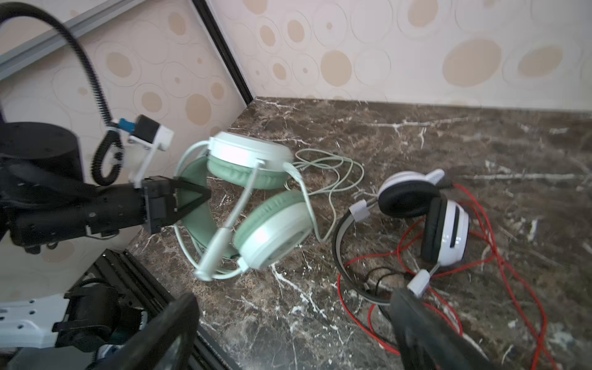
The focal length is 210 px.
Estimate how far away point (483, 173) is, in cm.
42.1
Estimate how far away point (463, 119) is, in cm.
50.9
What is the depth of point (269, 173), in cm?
23.7
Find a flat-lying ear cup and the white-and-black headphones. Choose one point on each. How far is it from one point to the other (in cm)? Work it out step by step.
Flat-lying ear cup: at (436, 213), depth ≈ 31.0 cm
White-and-black headphones: at (410, 197), depth ≈ 35.8 cm
Difference in the image plane ≈ 2.4 cm
Depth difference = 35.8 - 31.0 = 4.8 cm
Distance = sqrt(difference in the image plane^2 + depth difference^2) = sqrt(2.4^2 + 4.8^2) = 5.4 cm
